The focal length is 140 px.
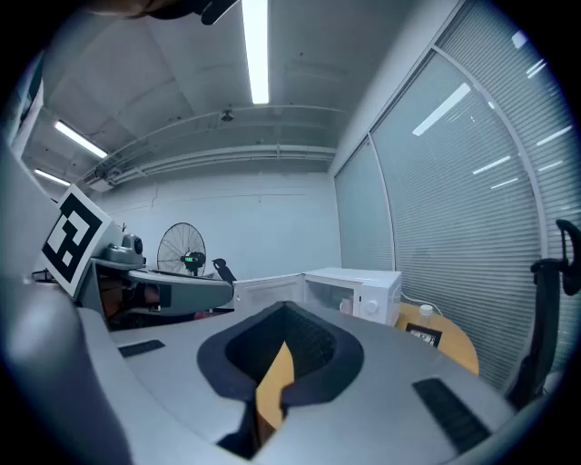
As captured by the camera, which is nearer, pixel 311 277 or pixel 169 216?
pixel 311 277

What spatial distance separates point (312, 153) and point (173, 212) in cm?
288.9

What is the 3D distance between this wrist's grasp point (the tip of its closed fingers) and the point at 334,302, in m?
0.81

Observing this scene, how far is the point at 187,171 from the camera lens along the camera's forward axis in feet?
7.90

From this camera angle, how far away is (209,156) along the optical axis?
6.667ft

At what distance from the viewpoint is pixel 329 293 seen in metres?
0.84

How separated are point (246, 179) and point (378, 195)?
2212 mm

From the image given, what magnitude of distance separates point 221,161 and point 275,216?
1.43m

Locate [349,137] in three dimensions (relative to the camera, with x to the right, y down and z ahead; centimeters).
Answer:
(87.4, -136.5, 165.4)

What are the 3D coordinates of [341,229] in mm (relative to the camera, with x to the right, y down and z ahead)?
(845, -46, 2125)

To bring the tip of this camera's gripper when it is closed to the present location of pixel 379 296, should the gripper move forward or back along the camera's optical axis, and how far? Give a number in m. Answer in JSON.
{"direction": "forward", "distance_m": 0.271}

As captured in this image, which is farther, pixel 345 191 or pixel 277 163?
pixel 277 163

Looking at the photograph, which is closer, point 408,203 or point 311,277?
point 311,277

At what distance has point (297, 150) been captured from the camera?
2095 mm

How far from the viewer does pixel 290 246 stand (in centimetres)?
227.1

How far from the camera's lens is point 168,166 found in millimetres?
1898

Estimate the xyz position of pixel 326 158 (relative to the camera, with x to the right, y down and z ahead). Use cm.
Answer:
(68.4, -136.4, 231.2)

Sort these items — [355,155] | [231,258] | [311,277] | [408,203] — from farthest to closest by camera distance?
[231,258] → [355,155] → [408,203] → [311,277]

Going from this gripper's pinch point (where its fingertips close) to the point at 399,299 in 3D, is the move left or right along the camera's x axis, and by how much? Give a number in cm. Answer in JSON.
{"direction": "right", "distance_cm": 52.4}

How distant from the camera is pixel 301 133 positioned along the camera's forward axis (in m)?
2.44

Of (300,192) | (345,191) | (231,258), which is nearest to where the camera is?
(345,191)

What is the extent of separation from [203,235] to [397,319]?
2.70 m

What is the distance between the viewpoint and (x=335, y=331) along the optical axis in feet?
0.20

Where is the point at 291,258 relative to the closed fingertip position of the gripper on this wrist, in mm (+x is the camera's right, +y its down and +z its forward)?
(48, 380, 2127)

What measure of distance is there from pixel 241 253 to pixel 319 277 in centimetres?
184.7

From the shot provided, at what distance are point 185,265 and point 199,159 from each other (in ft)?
6.21

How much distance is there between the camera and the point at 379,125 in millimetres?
1076
